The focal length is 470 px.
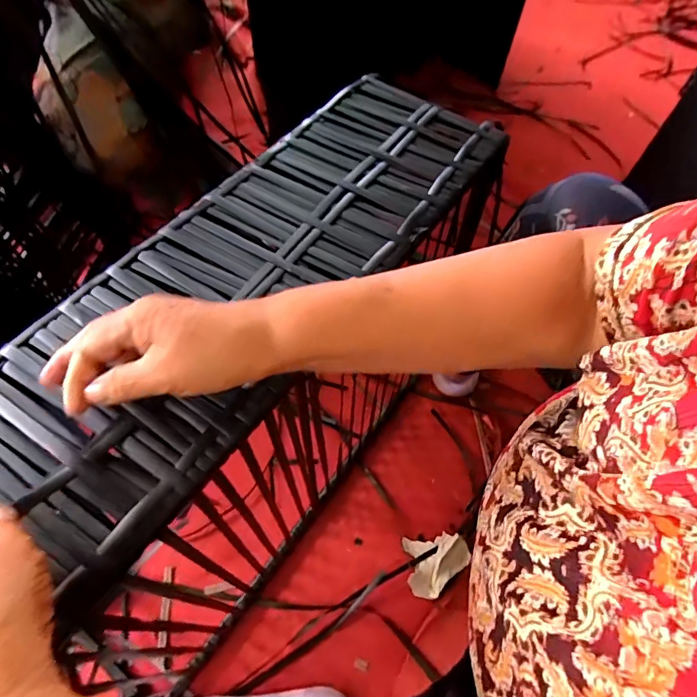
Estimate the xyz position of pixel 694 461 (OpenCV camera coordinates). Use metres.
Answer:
(0.150, 0.049, 0.205)

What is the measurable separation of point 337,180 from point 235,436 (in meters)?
0.26

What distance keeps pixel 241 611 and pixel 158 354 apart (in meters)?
0.56

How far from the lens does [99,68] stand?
63.4cm

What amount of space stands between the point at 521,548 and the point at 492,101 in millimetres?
1329

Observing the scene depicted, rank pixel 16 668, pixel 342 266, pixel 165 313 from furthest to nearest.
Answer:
pixel 342 266, pixel 165 313, pixel 16 668

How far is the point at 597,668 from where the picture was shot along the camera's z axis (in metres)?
0.20

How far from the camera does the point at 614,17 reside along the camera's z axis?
162.4 cm

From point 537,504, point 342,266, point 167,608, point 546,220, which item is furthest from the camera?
point 167,608

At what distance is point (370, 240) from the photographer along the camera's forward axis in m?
0.41

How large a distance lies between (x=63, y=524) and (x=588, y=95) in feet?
5.25

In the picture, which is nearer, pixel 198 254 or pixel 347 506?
pixel 198 254

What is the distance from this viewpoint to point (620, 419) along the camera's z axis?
0.24 m

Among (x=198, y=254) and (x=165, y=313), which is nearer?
(x=165, y=313)

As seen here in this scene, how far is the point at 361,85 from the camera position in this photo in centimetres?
53.1

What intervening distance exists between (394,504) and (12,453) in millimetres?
585

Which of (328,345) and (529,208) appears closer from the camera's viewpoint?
(328,345)

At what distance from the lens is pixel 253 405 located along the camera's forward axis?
1.084 feet

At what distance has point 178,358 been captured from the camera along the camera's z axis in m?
0.26

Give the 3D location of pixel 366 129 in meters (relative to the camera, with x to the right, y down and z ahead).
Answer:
(0.019, -0.229, 0.494)

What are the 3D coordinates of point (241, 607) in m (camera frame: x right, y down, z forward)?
(-0.153, 0.368, 0.674)

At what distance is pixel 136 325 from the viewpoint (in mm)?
271

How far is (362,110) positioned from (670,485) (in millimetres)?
454
